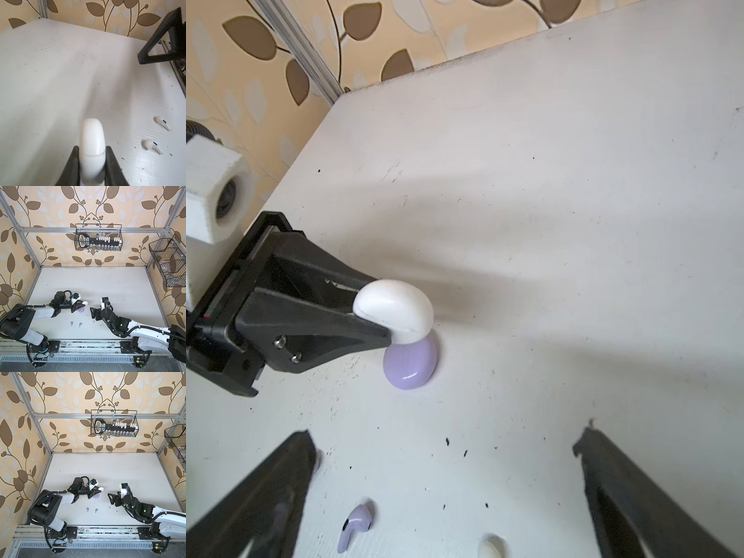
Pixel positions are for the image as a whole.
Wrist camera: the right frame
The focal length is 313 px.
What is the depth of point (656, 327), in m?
0.213
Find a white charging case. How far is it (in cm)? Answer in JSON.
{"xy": [393, 305], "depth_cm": 17.9}
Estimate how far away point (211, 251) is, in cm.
16.5
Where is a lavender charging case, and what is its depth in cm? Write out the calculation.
Location: (408, 363)
Edge pixels: (384, 373), (439, 355)
Apparent span = √((439 − 384)² + (373 − 355)²) = 58 px
Real span ≈ 4.9 cm
Distance from the camera = focal length × real span ÷ apparent span = 313 × 4.9 ÷ 58 = 26.4 cm
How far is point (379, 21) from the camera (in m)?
0.591
